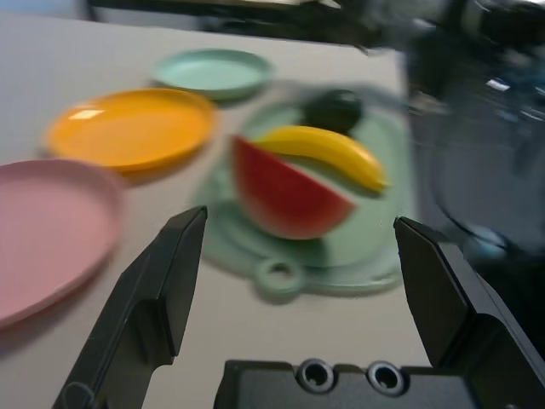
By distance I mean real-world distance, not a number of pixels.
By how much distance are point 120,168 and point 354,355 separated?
284 mm

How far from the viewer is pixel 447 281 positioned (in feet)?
0.290

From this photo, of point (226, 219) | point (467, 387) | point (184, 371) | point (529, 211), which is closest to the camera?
point (467, 387)

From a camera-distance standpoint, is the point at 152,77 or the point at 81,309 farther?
the point at 152,77

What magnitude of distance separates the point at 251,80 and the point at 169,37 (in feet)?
1.098

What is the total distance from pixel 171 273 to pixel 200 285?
0.180 meters

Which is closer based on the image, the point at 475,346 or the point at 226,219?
the point at 475,346

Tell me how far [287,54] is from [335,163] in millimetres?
406

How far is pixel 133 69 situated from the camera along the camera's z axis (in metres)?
0.601

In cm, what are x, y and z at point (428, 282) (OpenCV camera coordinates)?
(4.6, 2.3, 9.9)

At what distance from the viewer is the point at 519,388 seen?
6.9 centimetres

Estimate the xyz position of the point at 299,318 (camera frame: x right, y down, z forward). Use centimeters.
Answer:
(1.9, 7.9, 23.7)

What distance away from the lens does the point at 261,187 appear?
10.57 inches

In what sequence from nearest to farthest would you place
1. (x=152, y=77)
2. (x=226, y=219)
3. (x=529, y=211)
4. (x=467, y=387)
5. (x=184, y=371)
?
(x=467, y=387) < (x=184, y=371) < (x=226, y=219) < (x=152, y=77) < (x=529, y=211)

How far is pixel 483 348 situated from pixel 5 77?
755 millimetres

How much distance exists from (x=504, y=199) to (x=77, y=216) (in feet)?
5.876

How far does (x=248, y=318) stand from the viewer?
0.780 feet

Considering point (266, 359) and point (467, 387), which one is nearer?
point (467, 387)

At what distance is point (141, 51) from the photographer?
0.676 m

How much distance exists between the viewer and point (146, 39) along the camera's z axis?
0.738 m

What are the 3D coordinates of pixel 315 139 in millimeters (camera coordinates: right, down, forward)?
(48, -74, 370)

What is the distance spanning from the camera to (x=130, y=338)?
0.246 feet

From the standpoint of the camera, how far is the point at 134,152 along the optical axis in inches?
15.24
